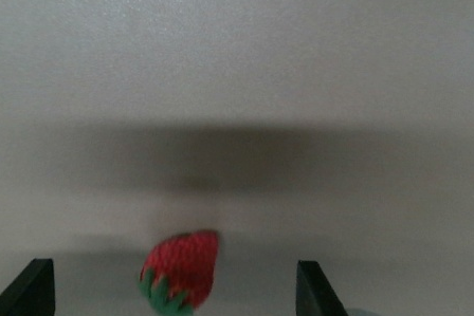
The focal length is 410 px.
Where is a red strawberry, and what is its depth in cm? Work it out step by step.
Pixel: (176, 274)
Edges: (143, 266), (213, 277)
Size in pixels = √((213 − 143)² + (277 − 266)²) = 71 px
Real size ≈ 3.0 cm
Depth = focal length × real size ÷ size in pixels = 410 × 3.0 ÷ 71 = 17.3 cm
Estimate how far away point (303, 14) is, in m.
0.173
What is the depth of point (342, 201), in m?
0.184
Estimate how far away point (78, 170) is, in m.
0.182
